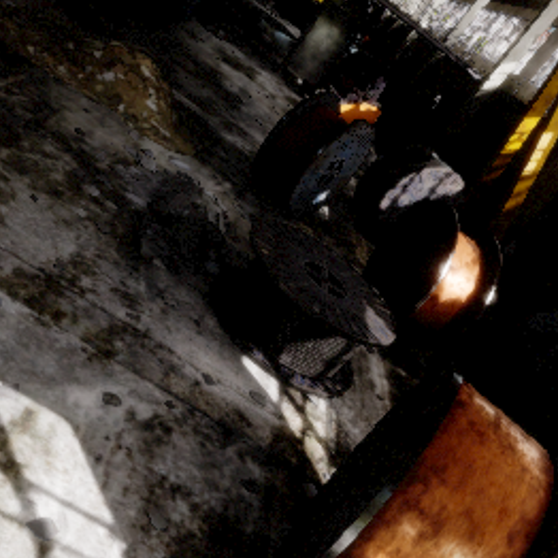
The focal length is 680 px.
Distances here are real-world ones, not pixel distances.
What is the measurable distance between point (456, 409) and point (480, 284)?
5.77m

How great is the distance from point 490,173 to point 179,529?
13.6 meters

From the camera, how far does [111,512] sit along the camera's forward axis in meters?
4.64

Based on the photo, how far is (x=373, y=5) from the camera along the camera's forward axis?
61.5 m

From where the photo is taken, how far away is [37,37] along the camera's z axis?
34.9 feet

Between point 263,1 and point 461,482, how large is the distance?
39002mm

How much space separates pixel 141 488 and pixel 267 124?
1249 cm

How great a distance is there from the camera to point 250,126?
15.1 metres

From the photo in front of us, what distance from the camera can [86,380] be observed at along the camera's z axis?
5.49 metres

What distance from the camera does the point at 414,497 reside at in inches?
149

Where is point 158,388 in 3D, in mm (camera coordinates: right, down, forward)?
(-1058, 947, 5972)

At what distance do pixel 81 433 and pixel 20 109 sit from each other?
16.9 feet

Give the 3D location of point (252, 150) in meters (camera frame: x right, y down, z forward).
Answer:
(-0.56, -2.63, 13.73)

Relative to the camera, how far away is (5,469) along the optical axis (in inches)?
172

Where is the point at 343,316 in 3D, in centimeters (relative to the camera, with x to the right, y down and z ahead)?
(70, 39, 742)

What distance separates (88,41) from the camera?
1103 centimetres

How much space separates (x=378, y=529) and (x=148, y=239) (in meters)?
5.06

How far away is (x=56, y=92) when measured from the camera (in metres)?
9.73
